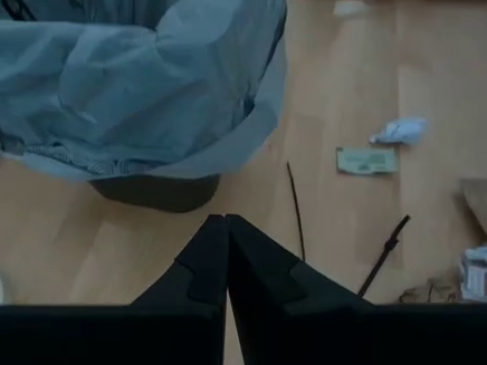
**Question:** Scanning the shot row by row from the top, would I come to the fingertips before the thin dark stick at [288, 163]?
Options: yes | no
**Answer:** no

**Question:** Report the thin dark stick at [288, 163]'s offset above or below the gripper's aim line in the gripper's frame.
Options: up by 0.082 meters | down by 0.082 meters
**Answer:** down by 0.082 meters

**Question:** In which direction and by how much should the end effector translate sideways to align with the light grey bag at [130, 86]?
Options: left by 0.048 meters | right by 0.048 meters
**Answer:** left by 0.048 meters

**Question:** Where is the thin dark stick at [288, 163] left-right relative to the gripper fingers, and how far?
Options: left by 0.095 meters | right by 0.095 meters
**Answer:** right by 0.095 meters

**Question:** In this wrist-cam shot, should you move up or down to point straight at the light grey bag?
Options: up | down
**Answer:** up

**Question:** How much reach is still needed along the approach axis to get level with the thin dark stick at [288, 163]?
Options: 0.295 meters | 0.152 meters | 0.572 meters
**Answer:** 0.295 meters

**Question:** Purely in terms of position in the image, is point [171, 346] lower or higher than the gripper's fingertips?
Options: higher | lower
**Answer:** lower

